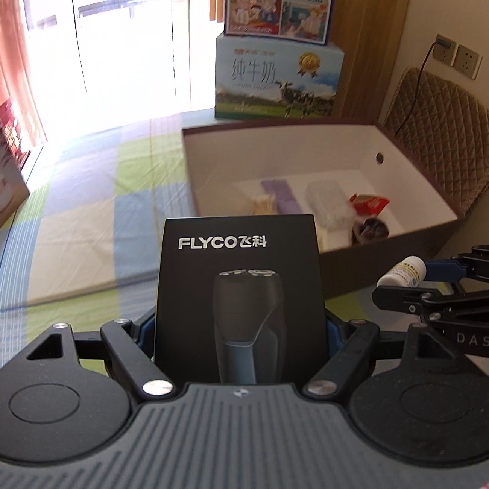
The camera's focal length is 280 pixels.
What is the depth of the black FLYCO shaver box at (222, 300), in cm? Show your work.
Real size ≈ 7.3 cm
Endpoints: (157, 300), (322, 300)
Size in the image = 322 − 157 = 165 px
Depth = focal length × real size / size in the image = 280 × 7.3 / 165 = 12.4 cm
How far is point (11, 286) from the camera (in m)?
0.314
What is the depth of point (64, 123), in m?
1.254
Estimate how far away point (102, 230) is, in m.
0.394
